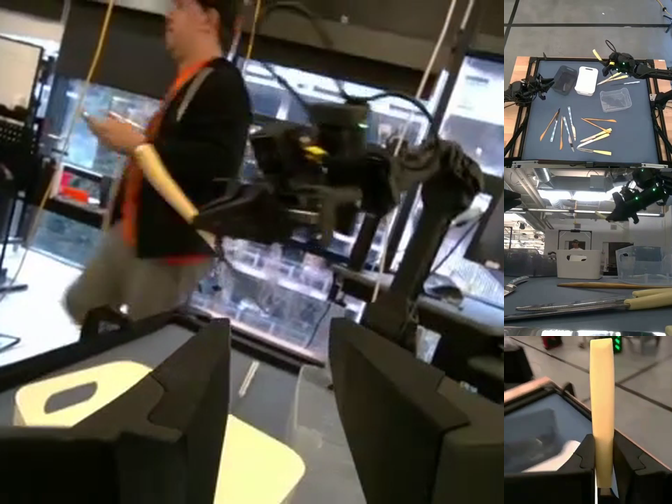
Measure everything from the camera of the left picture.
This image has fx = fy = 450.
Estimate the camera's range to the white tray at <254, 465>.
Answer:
14.5 inches
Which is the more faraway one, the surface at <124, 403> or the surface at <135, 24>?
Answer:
The surface at <135, 24>
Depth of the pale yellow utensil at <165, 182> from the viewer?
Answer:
15.2 inches
